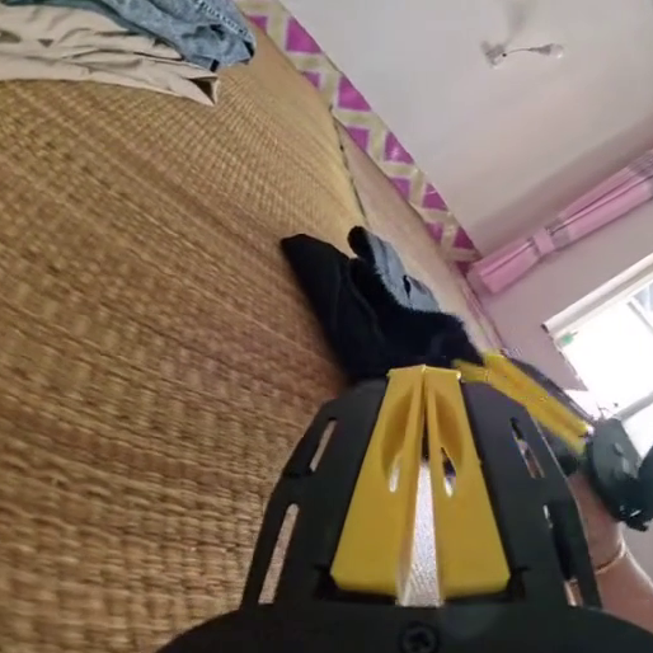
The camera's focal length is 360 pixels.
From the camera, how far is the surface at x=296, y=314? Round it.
0.3m
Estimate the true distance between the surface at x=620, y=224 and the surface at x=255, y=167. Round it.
2.5m
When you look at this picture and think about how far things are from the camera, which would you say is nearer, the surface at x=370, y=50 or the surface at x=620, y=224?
the surface at x=370, y=50
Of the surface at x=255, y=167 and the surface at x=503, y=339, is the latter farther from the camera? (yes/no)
yes
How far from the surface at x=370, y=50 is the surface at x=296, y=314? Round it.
1.9m
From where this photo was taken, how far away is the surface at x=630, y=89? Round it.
1.5m
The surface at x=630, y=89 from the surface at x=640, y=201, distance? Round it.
0.8m
